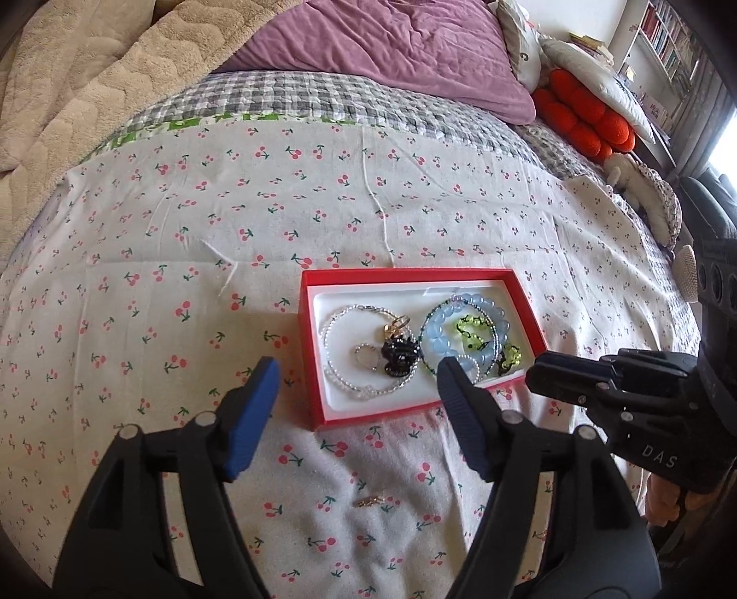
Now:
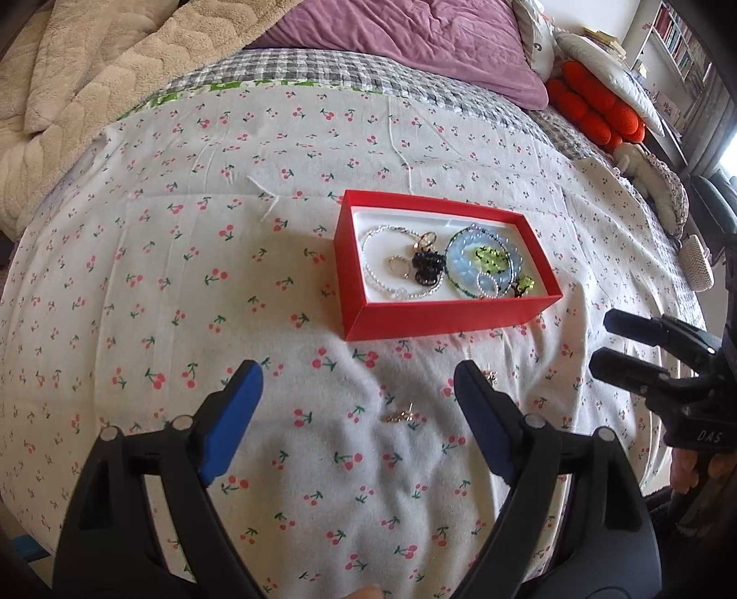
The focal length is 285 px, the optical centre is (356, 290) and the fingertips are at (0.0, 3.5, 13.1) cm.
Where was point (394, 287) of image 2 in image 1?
[361, 385]
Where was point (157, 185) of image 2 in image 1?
[113, 250]
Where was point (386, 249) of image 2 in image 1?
[352, 336]
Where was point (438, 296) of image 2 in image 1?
[410, 387]
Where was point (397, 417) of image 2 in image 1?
[370, 502]
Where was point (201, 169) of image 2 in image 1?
[155, 232]
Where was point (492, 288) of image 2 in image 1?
[473, 368]
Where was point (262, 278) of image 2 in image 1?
[221, 367]
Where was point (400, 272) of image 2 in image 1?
[368, 364]
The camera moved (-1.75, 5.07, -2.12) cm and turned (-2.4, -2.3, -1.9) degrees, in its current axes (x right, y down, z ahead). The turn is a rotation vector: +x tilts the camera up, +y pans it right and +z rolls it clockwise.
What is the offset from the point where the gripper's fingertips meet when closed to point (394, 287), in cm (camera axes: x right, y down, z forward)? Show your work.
Match in image 1: (361, 385)
Lens distortion: small
Without the rotation = (361, 385) rotated by (2.4, 2.3, 1.9) degrees = (369, 372)
Shift in y = 372 − 287 = 85 px
Pixels from centre = 372 − 290 = 82 px
Depth = (focal length × move down − pixels from centre × move ahead) ÷ shift = (285 × 5.07 − 82 × (-2.12)) ÷ 85 = (1444.95 − (-173.84)) ÷ 85 = 1618.79 ÷ 85 = 19.0 cm
Right of the camera = (x − centre x) × depth ÷ focal length = (394 − 356) × 19.0 ÷ 285 = 2.5 cm
Down from the camera = (y − centre y) × depth ÷ focal length = (287 − 290) × 19.0 ÷ 285 = -0.2 cm
Offset = (right, down, depth) − fingertips = (2.5, -0.2, 19.0) − (0.0, 3.5, 13.1) = (2.5, -3.7, 5.9) cm
Between the fingers? no
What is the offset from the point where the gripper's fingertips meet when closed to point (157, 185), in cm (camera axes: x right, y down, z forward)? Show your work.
Match in image 1: (113, 250)
Lens distortion: too large to triangulate
Estimated depth ≈ 21.3 cm
Right of the camera ≈ -19.4 cm
Down from the camera ≈ -10.3 cm
Offset = (right, down, depth) − fingertips = (-19.4, -10.3, 21.3) − (0.0, 3.5, 13.1) = (-19.4, -13.8, 8.2) cm
Between the fingers? no
